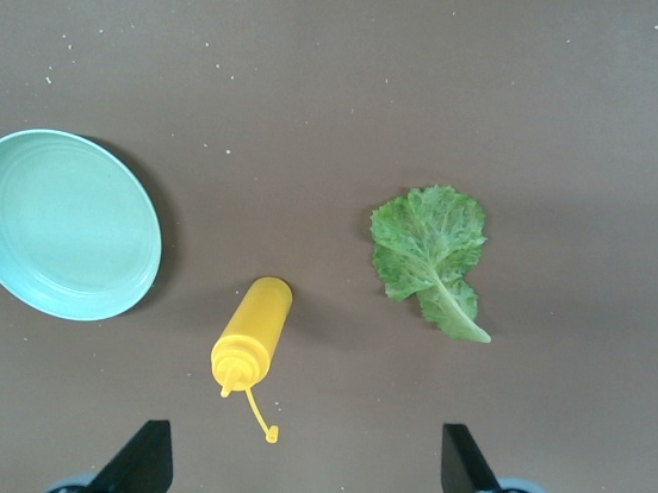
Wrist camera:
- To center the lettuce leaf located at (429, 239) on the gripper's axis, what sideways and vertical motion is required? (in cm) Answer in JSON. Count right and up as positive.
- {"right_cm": 9.9, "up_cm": 5.2}
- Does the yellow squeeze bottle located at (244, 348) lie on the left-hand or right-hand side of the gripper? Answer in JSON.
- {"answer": "left"}
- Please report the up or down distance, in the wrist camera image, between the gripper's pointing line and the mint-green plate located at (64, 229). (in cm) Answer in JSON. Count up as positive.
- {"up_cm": 6.2}
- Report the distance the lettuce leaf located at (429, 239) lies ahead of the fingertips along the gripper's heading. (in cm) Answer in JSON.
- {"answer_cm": 29.1}
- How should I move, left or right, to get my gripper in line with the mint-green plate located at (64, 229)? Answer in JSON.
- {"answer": "left"}
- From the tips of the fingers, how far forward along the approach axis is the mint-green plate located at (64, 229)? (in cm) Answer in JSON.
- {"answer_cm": 32.8}
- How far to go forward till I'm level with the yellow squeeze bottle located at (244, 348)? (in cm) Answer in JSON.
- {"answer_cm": 19.6}
